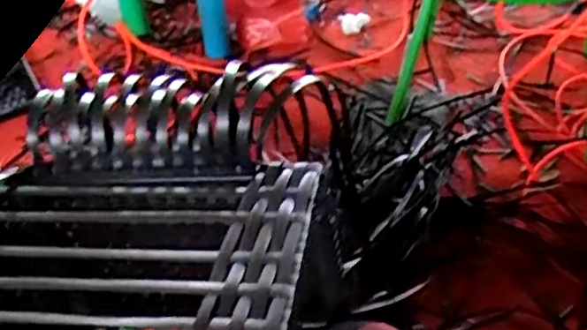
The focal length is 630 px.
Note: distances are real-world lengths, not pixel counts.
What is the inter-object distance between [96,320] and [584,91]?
1090 mm

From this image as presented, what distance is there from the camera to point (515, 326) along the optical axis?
900mm

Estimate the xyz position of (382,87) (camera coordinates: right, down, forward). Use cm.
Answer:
(18.6, -16.2, 131.6)

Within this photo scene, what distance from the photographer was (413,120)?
121.2 cm

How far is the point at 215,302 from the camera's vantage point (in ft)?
1.222

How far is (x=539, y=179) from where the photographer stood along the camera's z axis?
42.63 inches

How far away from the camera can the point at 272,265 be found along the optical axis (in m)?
0.390

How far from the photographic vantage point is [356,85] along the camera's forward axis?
52.17 inches

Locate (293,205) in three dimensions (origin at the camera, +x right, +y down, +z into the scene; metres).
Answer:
(0.000, 0.027, 0.429)

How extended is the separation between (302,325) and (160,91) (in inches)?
9.46

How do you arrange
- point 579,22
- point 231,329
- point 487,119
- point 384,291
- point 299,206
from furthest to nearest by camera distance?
1. point 579,22
2. point 487,119
3. point 384,291
4. point 299,206
5. point 231,329

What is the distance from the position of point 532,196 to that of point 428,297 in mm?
264

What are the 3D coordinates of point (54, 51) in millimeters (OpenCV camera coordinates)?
(-570, -271, 1497)

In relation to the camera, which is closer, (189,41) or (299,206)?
(299,206)

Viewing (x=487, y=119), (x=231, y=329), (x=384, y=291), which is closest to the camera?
(x=231, y=329)

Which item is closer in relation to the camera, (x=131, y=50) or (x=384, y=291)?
(x=384, y=291)

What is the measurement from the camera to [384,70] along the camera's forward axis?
134.8 centimetres

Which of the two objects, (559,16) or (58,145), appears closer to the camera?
(58,145)

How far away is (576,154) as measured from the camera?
1132 millimetres

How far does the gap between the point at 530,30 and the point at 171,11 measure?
2.875ft

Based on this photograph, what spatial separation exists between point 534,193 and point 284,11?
0.696 metres

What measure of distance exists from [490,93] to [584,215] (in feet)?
1.111

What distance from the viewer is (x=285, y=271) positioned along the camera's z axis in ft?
1.253
